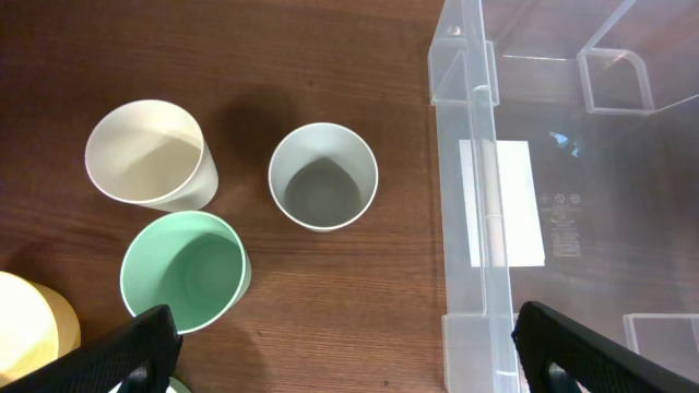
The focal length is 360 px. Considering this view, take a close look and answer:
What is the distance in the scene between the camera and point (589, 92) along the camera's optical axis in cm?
38.3

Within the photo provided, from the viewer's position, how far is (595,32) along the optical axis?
1.181 feet

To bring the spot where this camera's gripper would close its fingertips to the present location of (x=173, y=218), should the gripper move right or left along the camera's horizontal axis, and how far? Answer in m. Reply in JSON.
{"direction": "left", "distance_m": 0.117}

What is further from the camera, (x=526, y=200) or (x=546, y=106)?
(x=546, y=106)

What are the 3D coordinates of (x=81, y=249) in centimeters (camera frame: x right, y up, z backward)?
(-23.1, -4.5, -30.2)

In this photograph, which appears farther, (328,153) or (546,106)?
(546,106)

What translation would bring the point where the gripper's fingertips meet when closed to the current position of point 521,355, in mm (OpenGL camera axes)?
(47, -8, 1)

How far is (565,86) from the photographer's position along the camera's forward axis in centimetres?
38.2

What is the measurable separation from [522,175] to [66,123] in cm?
44.0

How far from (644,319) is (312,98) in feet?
1.239

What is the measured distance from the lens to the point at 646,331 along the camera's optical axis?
323mm

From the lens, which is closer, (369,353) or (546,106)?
(369,353)

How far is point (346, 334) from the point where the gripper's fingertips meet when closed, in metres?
0.224

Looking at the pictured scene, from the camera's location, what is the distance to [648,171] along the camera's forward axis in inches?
14.34

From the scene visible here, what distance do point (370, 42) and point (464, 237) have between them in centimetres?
22.6

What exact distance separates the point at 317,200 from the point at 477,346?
0.178 m

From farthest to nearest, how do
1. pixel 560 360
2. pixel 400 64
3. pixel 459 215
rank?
pixel 400 64, pixel 459 215, pixel 560 360

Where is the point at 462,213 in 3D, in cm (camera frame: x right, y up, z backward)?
(10.3, -1.5, -32.6)

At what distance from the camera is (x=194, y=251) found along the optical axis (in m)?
0.299

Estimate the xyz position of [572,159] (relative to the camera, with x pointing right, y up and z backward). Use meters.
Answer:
(0.228, 0.039, -0.360)

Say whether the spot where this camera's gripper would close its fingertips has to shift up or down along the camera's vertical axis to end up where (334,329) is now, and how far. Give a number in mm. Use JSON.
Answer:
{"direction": "down", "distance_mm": 79}

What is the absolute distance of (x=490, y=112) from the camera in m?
0.209

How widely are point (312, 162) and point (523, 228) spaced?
20.9cm

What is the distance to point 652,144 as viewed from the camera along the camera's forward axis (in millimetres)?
373

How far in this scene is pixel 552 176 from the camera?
1.160 feet

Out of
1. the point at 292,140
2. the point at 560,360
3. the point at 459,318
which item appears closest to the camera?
the point at 560,360

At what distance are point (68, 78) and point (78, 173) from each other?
100 mm
